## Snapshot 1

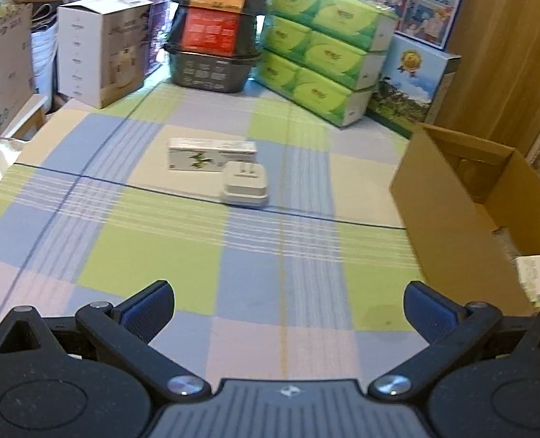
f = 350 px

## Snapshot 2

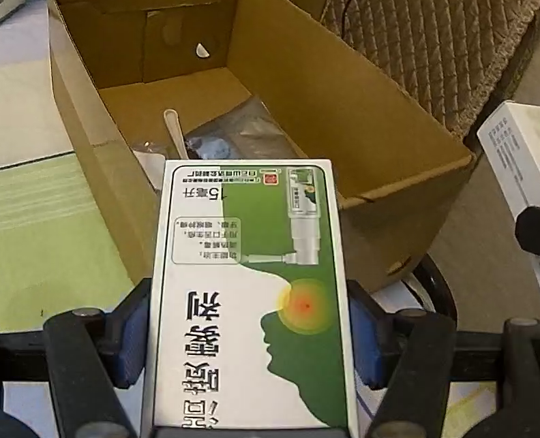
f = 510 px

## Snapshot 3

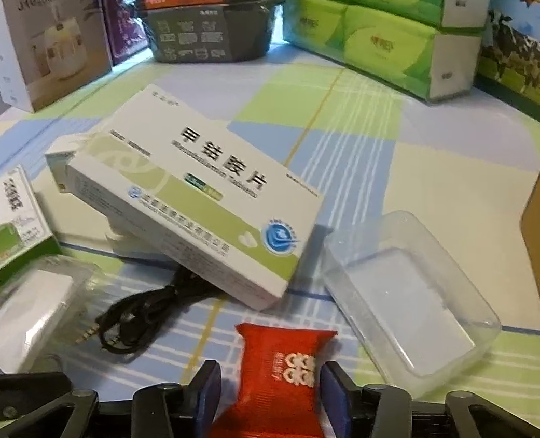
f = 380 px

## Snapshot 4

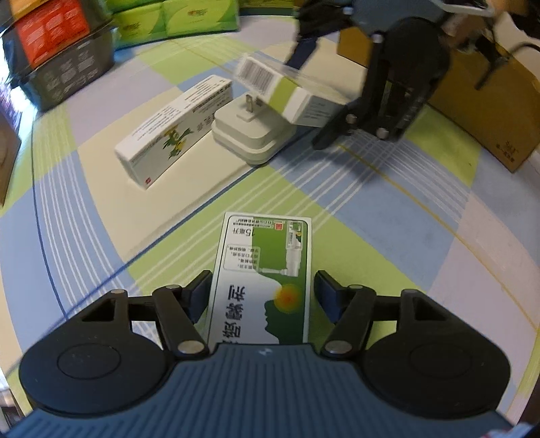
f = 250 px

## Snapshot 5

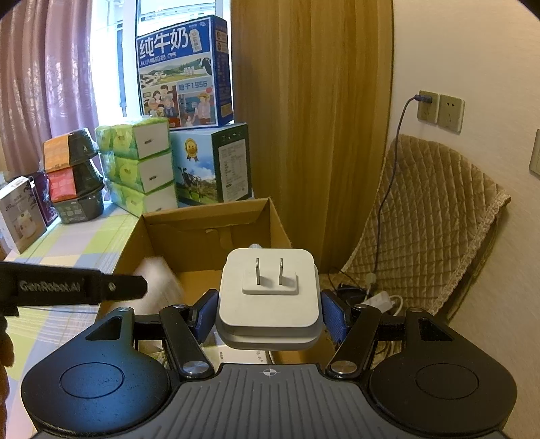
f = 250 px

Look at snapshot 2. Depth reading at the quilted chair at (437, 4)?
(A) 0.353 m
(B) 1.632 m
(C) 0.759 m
C

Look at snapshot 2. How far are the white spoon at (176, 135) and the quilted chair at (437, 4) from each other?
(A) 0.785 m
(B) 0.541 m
B

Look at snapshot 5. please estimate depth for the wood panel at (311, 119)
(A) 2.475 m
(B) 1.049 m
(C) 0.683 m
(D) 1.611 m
C

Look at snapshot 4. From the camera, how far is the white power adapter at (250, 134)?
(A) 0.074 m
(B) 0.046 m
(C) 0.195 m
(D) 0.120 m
C

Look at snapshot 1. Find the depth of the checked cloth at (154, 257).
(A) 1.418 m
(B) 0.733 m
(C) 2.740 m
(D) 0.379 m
D

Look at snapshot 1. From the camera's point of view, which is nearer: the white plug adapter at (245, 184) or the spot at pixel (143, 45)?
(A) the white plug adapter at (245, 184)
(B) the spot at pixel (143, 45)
A

